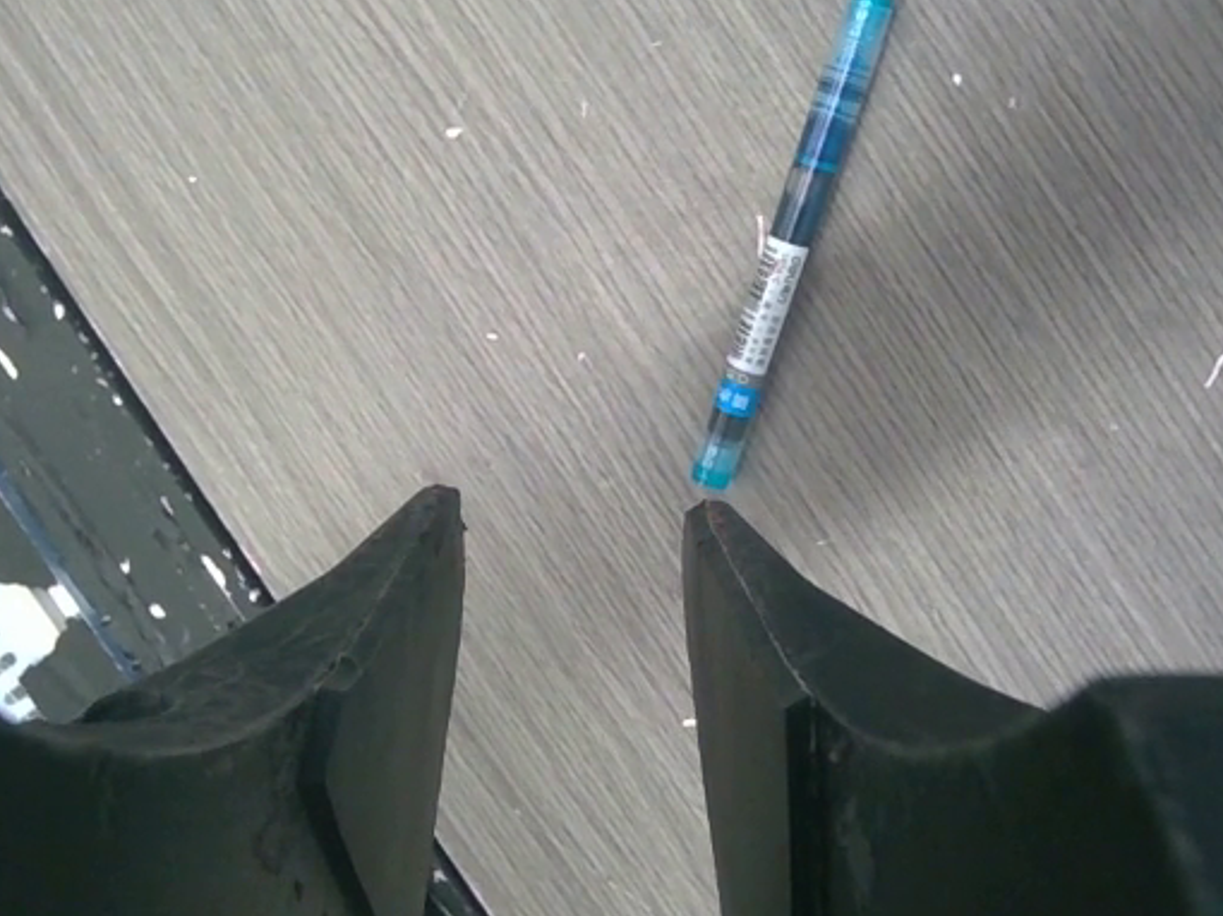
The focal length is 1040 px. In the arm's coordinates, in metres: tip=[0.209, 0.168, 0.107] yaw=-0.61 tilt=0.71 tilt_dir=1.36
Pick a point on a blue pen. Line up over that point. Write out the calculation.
Blue pen: pixel (845, 77)
Spot straight below the gripper: (708, 382)
Offset right in the picture ≈ 0.028 m
Offset up in the picture ≈ 0.067 m
Picture right, in the arm's axes = (cos(yaw), sin(yaw)) = (cos(-0.61), sin(-0.61)) = (0.820, -0.573)
Picture up, in the arm's axes = (-sin(yaw), cos(yaw)) = (0.573, 0.820)
Move = offset right · picture right + offset up · picture up = 0.028 · (0.820, -0.573) + 0.067 · (0.573, 0.820) = (0.061, 0.039) m
New position = tip + move = (0.209, 0.168) + (0.061, 0.039) = (0.270, 0.207) m
Distance to move = √(0.061² + 0.039²) = 0.072 m
Lined up before the move (within 0.02 m)? 0.072 ≥ 0.02, so no
